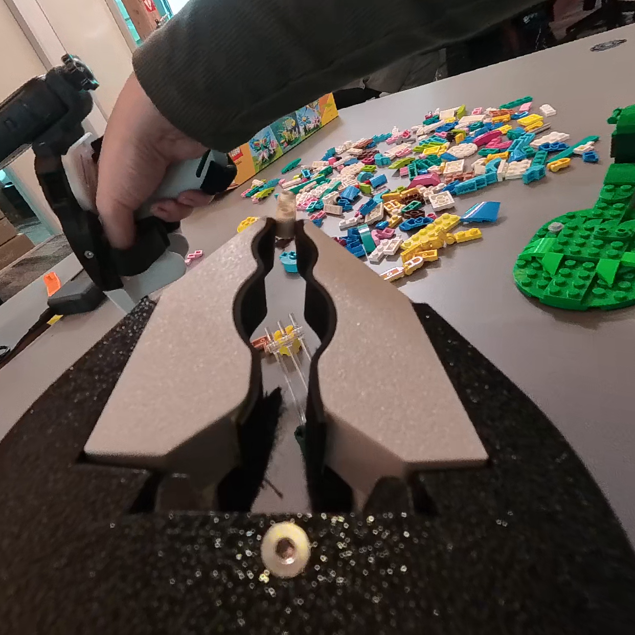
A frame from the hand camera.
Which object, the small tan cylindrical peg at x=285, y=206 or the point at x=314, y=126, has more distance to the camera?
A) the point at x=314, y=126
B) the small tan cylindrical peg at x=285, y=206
A

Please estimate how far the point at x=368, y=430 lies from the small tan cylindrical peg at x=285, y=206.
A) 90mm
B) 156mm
A

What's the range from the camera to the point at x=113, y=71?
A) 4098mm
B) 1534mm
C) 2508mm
A

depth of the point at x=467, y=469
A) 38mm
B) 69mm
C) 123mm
B

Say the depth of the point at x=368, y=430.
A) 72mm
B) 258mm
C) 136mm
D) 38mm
A

